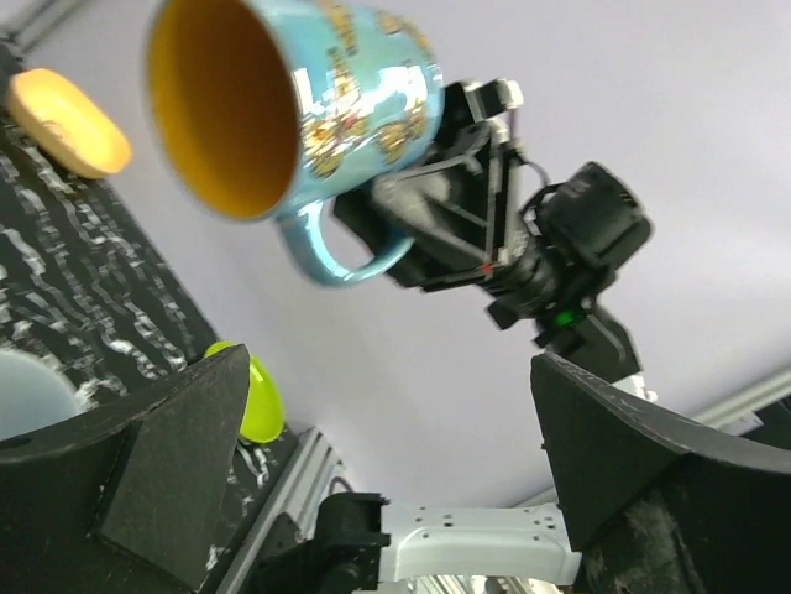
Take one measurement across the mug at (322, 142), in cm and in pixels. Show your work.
Physical size ≈ 12.2 cm
Edges: (161, 142), (430, 142)
Size in the image = 430 - 161 = 269 px
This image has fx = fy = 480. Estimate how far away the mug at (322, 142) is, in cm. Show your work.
Distance from the camera = focal length * physical size / size in the image = 480 * 12.2 / 269 = 21.8 cm
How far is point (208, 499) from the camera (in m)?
0.117
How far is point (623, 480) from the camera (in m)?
0.090
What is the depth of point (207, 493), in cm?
11.6
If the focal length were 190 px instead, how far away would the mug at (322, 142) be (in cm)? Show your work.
Distance from the camera = focal length * physical size / size in the image = 190 * 12.2 / 269 = 8.6 cm
